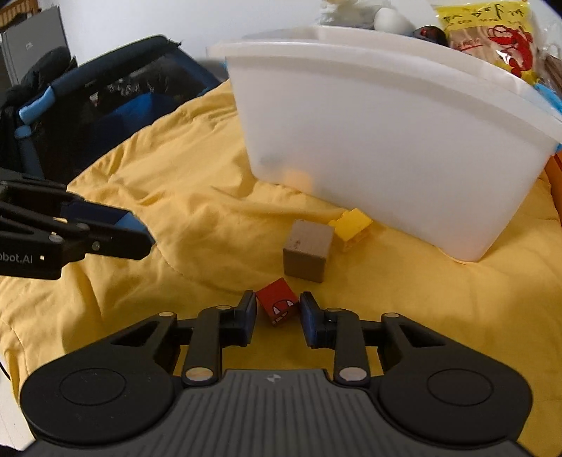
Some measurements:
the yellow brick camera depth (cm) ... 18.3
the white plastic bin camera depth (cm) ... 14.8
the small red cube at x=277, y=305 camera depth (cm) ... 14.2
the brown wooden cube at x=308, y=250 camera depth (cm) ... 15.8
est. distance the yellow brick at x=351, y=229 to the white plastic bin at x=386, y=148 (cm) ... 6.3
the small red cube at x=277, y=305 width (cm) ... 2.0
